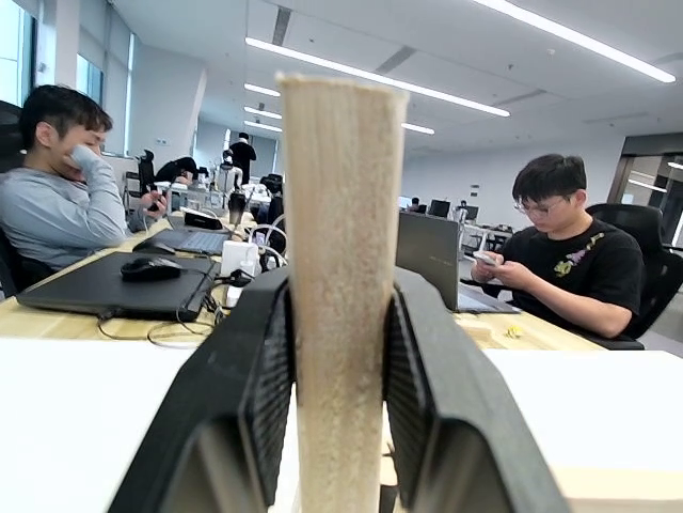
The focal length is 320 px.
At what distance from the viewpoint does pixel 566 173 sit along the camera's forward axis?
1061 millimetres

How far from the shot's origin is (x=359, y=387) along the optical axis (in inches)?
3.13

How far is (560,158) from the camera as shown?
3.568 ft

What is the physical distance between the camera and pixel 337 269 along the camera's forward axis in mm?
70

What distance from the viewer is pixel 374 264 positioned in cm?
7.0

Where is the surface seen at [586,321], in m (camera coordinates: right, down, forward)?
(0.741, 0.171, 0.972)

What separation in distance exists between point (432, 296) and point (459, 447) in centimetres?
3.3

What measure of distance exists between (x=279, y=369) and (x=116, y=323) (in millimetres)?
571

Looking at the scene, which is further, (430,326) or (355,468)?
(355,468)

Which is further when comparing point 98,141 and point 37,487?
point 98,141

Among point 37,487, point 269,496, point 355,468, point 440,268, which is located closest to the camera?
point 269,496

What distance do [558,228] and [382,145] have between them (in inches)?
52.15

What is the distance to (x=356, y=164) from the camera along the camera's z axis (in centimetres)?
6.4

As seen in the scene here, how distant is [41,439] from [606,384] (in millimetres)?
822

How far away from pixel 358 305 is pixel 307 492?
0.199 feet

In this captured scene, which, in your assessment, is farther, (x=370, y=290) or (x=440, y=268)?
(x=440, y=268)

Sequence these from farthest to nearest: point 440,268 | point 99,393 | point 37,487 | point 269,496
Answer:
point 440,268
point 99,393
point 37,487
point 269,496

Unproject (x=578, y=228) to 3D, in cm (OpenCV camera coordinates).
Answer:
(82.5, -12.5, 111.6)

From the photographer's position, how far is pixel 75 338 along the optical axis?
45.8cm

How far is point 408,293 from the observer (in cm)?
7.7

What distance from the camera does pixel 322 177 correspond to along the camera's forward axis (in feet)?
0.212

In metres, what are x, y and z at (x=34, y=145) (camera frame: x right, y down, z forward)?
(-0.867, -0.335, 0.904)
